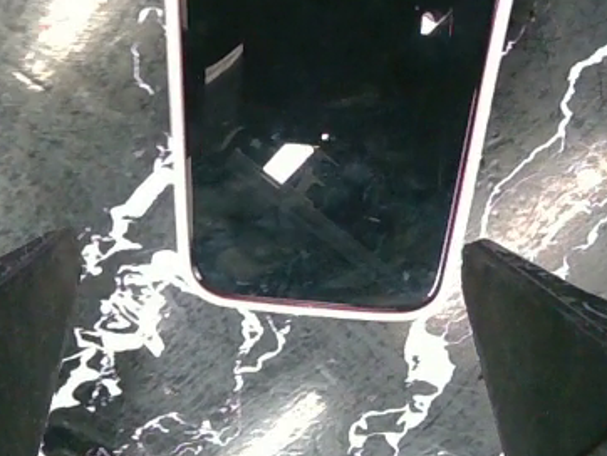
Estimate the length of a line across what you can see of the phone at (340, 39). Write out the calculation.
Actual size ≈ 7.5 cm
Opposite edges: (168, 39), (503, 39)
Apparent size = 503 - 168 = 335 px
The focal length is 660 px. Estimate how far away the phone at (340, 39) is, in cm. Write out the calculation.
Distance from the camera = focal length * actual size / apparent size = 660 * 7.5 / 335 = 14.8 cm
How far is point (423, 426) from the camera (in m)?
0.218
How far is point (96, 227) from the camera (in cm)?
19.0
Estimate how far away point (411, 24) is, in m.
0.143
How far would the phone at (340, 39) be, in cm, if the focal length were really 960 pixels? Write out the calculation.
Distance from the camera = focal length * actual size / apparent size = 960 * 7.5 / 335 = 21.5 cm
